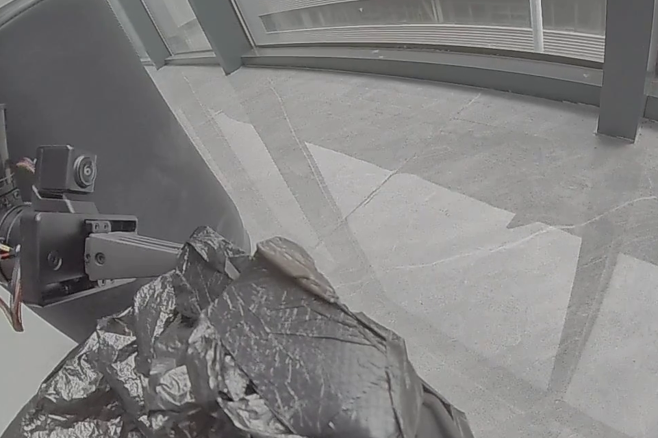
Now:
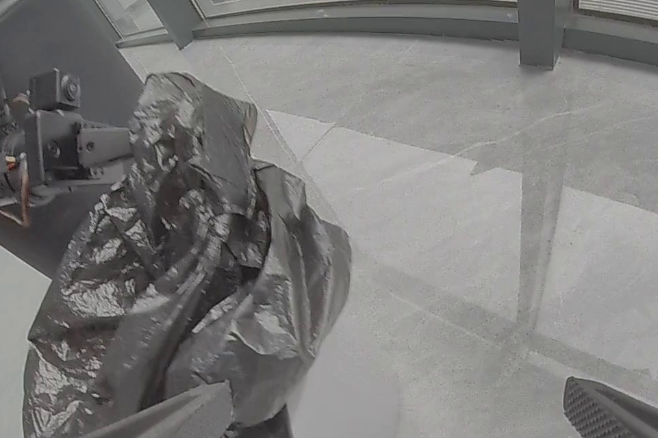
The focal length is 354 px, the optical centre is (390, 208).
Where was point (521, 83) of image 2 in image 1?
[599, 155]
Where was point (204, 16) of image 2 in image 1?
[254, 44]
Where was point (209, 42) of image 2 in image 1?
[257, 70]
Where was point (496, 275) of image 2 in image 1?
[569, 398]
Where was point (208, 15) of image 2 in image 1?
[259, 43]
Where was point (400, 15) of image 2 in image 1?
[462, 65]
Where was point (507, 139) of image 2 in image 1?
[585, 224]
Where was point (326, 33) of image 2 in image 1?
[379, 76]
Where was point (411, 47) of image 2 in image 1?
[473, 101]
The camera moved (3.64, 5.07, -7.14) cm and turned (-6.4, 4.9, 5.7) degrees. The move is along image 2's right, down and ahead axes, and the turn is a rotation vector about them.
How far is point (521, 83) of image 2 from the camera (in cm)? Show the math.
Match in image 1: (599, 155)
Lens distortion: too large to triangulate
Depth ≈ 57.1 cm
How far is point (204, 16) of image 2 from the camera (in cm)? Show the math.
Match in image 1: (254, 44)
Lens distortion: too large to triangulate
Depth ≈ 125.6 cm
